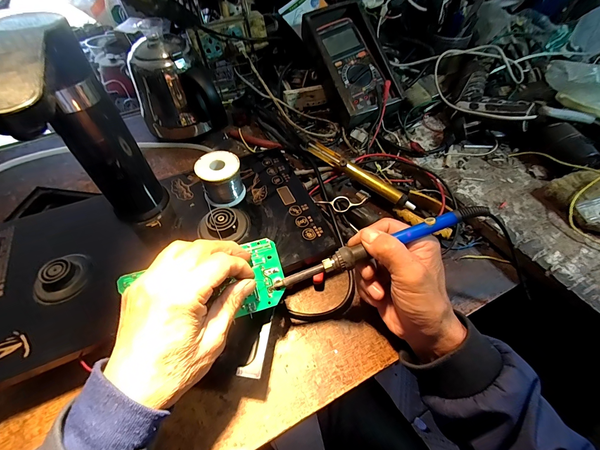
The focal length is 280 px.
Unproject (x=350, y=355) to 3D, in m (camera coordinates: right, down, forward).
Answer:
(0.055, 0.140, 0.301)

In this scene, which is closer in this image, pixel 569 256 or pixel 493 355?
pixel 493 355

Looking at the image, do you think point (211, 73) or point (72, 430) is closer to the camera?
point (72, 430)

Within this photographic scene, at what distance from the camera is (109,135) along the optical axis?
0.277 meters

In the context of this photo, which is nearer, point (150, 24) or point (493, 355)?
point (493, 355)

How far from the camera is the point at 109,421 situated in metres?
0.177

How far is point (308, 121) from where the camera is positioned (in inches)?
21.36

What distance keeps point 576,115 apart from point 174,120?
2.073ft

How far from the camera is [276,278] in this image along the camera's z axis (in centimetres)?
28.3

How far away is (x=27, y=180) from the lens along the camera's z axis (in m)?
0.452

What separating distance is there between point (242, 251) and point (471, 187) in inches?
13.40

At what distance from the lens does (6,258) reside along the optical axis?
31.5 centimetres

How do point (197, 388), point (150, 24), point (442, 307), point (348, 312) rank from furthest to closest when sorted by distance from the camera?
point (150, 24) > point (348, 312) > point (197, 388) > point (442, 307)

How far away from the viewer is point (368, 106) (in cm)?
47.8

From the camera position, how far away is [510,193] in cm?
40.1

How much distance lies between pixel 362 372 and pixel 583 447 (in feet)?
0.653

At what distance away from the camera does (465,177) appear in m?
0.419

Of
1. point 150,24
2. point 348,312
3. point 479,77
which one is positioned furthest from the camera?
point 479,77

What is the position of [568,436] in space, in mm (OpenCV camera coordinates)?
(244, 192, 255)

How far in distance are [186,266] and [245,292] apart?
0.056m

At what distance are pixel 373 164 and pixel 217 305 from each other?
337mm

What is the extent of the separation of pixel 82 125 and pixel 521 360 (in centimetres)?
45.5

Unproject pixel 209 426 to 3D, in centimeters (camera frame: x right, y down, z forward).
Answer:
(-8.5, 19.0, 26.4)
